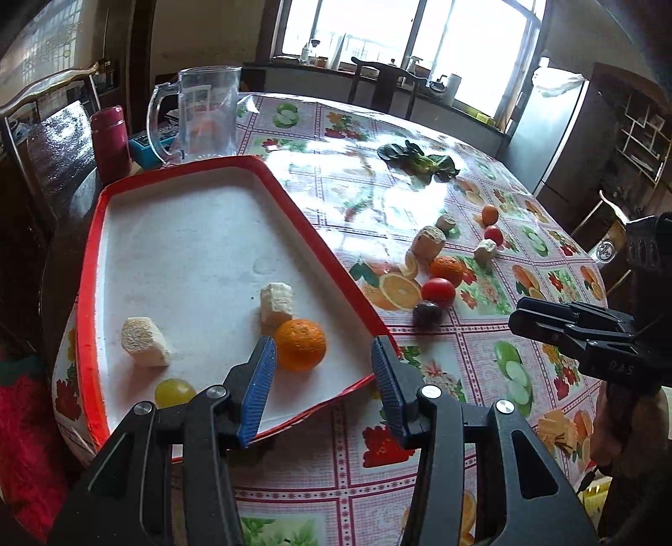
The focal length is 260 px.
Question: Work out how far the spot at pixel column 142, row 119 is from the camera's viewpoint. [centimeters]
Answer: I'd estimate 117.8 cm.

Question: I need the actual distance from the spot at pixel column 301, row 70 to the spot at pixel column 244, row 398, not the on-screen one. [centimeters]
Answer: Approximately 172.2 cm.

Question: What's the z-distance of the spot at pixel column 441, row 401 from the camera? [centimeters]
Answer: The spot at pixel column 441, row 401 sits about 6.9 cm away.

